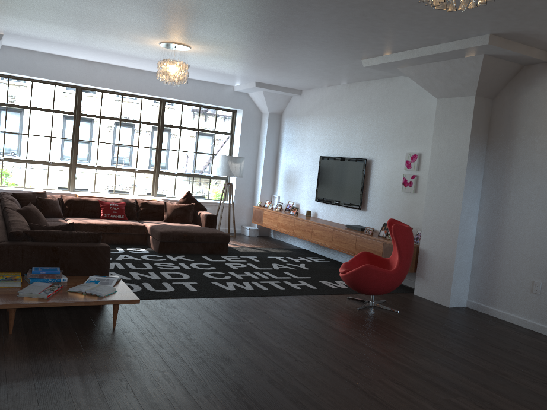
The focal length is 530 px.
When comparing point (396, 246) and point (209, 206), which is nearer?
point (396, 246)

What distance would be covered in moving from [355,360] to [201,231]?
14.6 feet

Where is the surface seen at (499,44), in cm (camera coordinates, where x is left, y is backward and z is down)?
(-228, -528, -161)

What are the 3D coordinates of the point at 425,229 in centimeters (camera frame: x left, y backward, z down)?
(-195, -677, 32)

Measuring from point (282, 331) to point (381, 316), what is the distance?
1371 millimetres

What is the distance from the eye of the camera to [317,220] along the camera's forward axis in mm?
9019

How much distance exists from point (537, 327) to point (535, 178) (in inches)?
63.5

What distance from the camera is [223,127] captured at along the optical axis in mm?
11004

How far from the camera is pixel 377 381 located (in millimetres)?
3855

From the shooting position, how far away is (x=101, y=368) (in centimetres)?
358

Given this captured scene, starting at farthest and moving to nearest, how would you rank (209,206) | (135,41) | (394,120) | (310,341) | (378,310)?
1. (209,206)
2. (394,120)
3. (135,41)
4. (378,310)
5. (310,341)

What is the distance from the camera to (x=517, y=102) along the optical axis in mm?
6025

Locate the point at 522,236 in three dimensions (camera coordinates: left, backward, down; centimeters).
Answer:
(-278, -588, 35)

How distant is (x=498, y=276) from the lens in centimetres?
613

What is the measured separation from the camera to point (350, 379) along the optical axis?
3.84 m

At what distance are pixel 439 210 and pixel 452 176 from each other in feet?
1.48

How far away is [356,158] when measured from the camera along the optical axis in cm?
846

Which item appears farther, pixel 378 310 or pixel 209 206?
pixel 209 206

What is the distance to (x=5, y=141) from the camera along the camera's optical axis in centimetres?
907

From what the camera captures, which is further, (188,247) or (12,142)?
(12,142)

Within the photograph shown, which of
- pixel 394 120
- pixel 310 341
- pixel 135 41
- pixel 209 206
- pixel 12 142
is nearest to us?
pixel 310 341

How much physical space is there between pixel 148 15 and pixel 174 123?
4.78 meters

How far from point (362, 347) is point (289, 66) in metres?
4.71
